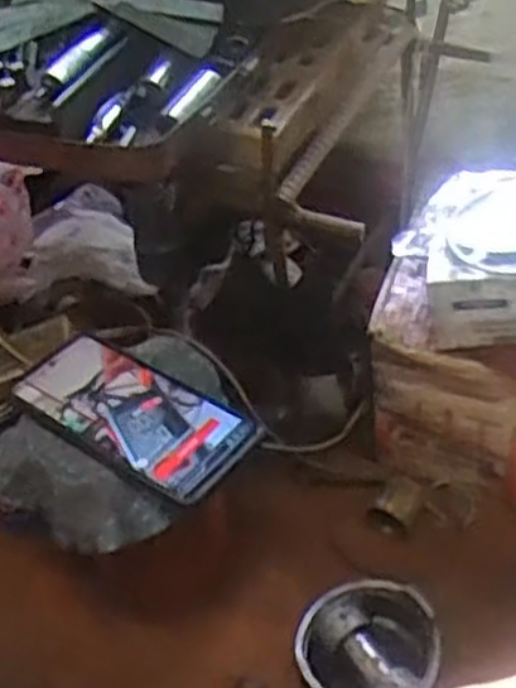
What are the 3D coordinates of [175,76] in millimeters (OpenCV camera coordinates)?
(-56, -183, 618)

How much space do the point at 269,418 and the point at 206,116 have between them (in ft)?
0.953

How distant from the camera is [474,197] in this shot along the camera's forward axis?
0.681m

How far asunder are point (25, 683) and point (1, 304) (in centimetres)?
33.4

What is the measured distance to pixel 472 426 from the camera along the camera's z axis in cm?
72.7

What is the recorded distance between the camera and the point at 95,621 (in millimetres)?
749

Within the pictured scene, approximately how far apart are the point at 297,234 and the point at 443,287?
11.7cm

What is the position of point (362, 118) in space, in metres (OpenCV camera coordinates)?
(0.125, -0.270, 1.081)

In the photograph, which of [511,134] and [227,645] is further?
[511,134]

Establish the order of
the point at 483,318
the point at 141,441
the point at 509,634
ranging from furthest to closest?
the point at 509,634, the point at 483,318, the point at 141,441

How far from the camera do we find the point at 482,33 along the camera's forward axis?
1.043 meters

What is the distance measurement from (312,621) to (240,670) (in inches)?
3.20

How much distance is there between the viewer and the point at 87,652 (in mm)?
745

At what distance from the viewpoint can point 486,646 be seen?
0.728 m

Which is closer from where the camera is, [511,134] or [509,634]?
[509,634]

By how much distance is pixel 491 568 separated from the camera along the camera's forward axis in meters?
0.748

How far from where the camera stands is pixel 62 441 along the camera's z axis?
0.610 metres

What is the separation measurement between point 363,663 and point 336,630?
2.8 cm

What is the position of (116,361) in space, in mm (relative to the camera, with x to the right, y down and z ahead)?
(-98, 12, 650)

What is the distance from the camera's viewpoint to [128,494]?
1.966 ft

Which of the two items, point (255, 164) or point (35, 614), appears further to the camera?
point (35, 614)

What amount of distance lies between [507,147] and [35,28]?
691mm

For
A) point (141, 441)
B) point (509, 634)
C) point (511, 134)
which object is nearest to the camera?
point (141, 441)
